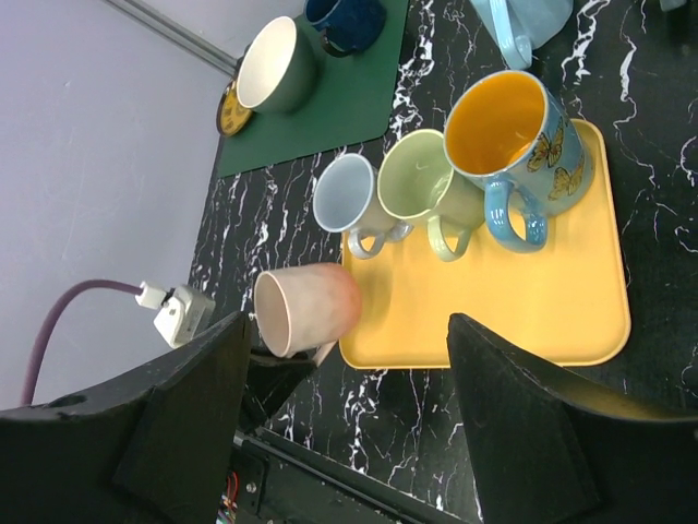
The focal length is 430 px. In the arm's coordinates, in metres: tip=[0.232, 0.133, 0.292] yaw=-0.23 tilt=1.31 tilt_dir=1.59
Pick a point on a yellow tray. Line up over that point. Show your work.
Yellow tray: pixel (556, 300)
Where the gripper would land: (589, 375)
Error right in the picture: about -0.014 m
Error up in the picture: about 0.064 m
Picture right, in the arm's axes = (cos(yaw), sin(yaw)) = (cos(-0.23), sin(-0.23)) = (0.974, -0.228)
Picture up, in the arm's axes = (-sin(yaw), cos(yaw)) = (0.228, 0.974)
Move = error right * picture right + error up * picture up = -0.014 * (0.974, -0.228) + 0.064 * (0.228, 0.974) = (0.001, 0.066) m
New position = tip + move = (0.232, 0.133) + (0.001, 0.066) = (0.233, 0.199) m
Length of the move = sqrt(0.001^2 + 0.066^2) = 0.066 m
Lined up before moving (within 0.02 m)? 0.066 >= 0.02, so no
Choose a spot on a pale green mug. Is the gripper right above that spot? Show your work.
Pale green mug: pixel (420, 190)
Where the gripper would land: (589, 375)
Error right in the picture: about -0.124 m
Error up in the picture: about 0.200 m
Picture right, in the arm's axes = (cos(yaw), sin(yaw)) = (cos(-0.23), sin(-0.23)) = (0.974, -0.228)
Picture up, in the arm's axes = (-sin(yaw), cos(yaw)) = (0.228, 0.974)
Move = error right * picture right + error up * picture up = -0.124 * (0.974, -0.228) + 0.200 * (0.228, 0.974) = (-0.075, 0.223) m
New position = tip + move = (0.232, 0.133) + (-0.075, 0.223) = (0.157, 0.356) m
Length of the move = sqrt((-0.075)^2 + 0.223^2) = 0.235 m
Lined up (within 0.02 m)? 0.235 >= 0.02, so no
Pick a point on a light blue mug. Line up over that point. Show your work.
Light blue mug: pixel (513, 141)
Where the gripper would land: (589, 375)
Error right in the picture: about -0.016 m
Error up in the picture: about 0.207 m
Picture right, in the arm's axes = (cos(yaw), sin(yaw)) = (cos(-0.23), sin(-0.23)) = (0.974, -0.228)
Picture up, in the arm's axes = (-sin(yaw), cos(yaw)) = (0.228, 0.974)
Move = error right * picture right + error up * picture up = -0.016 * (0.974, -0.228) + 0.207 * (0.228, 0.974) = (0.032, 0.205) m
New position = tip + move = (0.232, 0.133) + (0.032, 0.205) = (0.264, 0.338) m
Length of the move = sqrt(0.032^2 + 0.205^2) = 0.207 m
Lined up before moving (within 0.02 m)? 0.207 >= 0.02, so no
